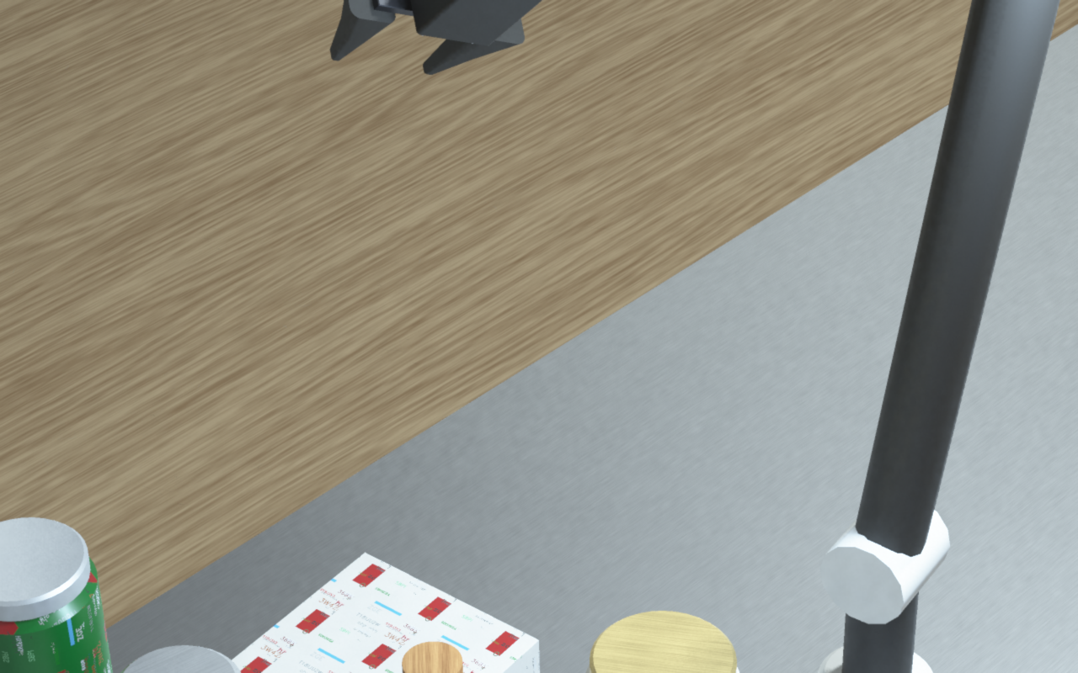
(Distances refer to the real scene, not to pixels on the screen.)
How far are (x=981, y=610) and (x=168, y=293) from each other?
77.45 inches

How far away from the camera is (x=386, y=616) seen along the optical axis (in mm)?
1608

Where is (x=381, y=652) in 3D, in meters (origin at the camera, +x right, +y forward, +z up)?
(-0.094, 1.582, -0.188)

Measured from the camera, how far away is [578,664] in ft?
5.383

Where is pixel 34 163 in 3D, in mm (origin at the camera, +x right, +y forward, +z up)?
(-709, 3740, 244)

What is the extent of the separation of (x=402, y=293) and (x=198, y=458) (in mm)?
413

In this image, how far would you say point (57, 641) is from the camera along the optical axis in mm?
1493

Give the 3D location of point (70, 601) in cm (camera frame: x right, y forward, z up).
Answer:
(-26.3, 149.1, -14.9)

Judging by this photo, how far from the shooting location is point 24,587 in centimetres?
148.3

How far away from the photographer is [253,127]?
3.808m

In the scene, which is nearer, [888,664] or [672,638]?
[672,638]

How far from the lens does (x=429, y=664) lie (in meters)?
1.305

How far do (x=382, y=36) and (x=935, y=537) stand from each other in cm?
260.6

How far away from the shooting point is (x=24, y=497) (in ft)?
10.280

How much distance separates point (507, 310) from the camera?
3.426 metres

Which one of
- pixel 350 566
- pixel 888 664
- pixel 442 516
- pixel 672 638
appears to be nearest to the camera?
pixel 672 638

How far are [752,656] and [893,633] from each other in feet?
0.448

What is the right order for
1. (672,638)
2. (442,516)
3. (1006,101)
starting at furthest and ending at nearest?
(442,516) → (672,638) → (1006,101)

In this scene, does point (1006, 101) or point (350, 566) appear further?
point (350, 566)

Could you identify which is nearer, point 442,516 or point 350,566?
point 350,566

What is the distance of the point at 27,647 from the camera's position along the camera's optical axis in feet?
4.880

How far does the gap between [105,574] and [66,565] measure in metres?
1.544

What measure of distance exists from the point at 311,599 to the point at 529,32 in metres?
2.477
